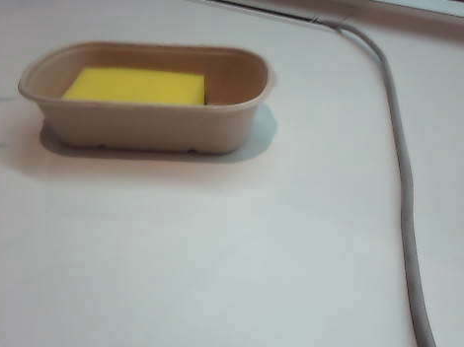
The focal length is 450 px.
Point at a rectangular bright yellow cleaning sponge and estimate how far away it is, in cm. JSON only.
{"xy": [135, 86], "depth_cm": 37.3}
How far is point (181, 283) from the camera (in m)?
0.256
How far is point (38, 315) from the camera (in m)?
0.237
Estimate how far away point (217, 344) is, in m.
0.227
